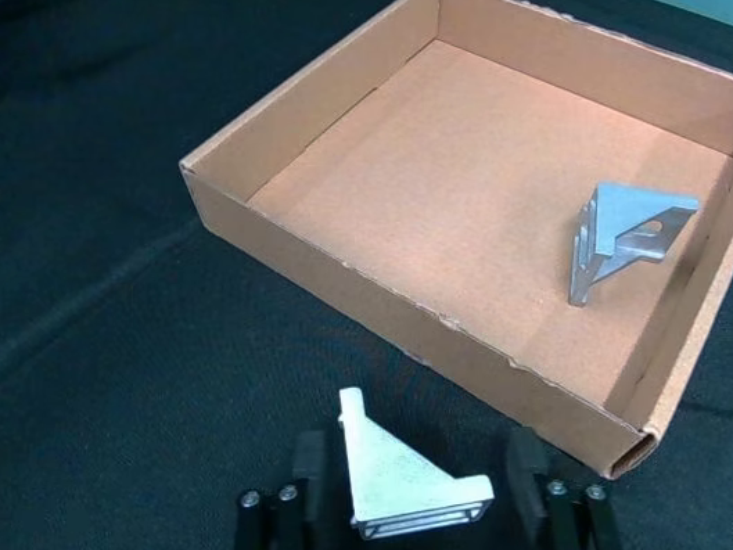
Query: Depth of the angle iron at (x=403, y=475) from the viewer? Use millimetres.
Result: 157 mm
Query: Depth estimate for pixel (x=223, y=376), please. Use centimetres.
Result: 21.2 cm
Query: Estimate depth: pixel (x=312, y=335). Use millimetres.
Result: 222 mm
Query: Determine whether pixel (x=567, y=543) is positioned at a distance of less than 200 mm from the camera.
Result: yes
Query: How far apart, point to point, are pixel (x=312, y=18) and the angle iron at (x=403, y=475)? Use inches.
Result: 12.2 in
